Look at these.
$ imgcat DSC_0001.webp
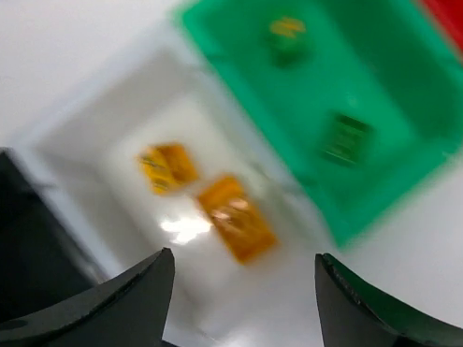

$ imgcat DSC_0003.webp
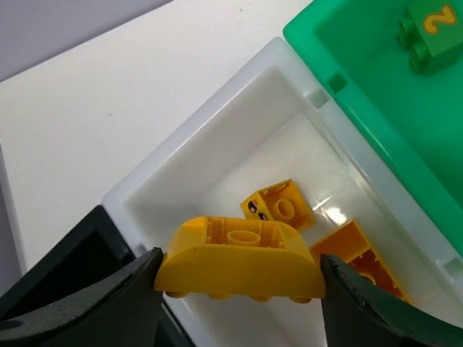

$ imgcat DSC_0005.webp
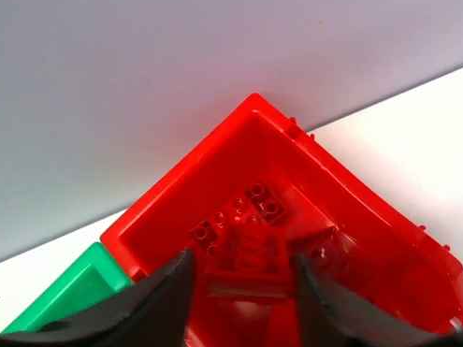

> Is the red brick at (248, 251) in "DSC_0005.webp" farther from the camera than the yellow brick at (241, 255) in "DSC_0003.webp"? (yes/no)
Yes
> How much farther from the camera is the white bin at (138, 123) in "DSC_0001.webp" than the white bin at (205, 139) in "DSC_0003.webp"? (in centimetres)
10.1cm
